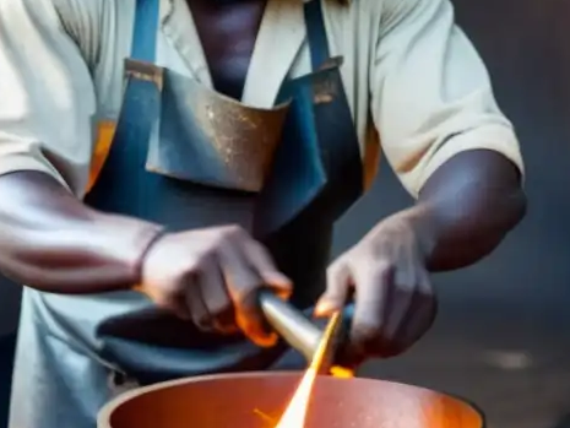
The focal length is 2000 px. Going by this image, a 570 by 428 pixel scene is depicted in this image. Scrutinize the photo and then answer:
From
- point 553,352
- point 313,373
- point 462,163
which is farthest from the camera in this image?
point 553,352

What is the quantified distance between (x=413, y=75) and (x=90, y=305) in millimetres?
736

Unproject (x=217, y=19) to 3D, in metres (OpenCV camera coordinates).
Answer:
(-0.12, -0.36, 3.66)

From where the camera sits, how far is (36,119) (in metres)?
3.38

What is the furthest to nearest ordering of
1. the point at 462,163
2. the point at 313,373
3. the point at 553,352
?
the point at 553,352 → the point at 462,163 → the point at 313,373

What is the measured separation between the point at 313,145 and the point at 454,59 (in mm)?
306

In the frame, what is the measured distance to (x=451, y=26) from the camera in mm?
3681

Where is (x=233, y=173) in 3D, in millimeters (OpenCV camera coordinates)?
(-93, -73, 3619)

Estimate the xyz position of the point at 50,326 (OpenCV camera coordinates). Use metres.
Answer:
(-0.45, 0.22, 3.81)

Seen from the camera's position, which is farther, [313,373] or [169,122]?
[169,122]

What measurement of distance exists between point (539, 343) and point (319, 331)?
14.8 ft

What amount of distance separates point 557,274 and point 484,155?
3.91 m

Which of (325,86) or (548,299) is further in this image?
(548,299)

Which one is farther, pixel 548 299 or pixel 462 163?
pixel 548 299

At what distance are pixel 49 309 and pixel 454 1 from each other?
3.81 meters

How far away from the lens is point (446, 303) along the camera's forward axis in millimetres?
7509

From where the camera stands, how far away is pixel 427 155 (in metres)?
3.62

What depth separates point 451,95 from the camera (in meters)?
3.60

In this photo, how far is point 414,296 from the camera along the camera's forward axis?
306 cm

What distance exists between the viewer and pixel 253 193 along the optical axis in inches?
144

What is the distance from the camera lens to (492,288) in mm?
7433

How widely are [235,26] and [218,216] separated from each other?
351 millimetres

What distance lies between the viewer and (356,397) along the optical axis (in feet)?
9.98
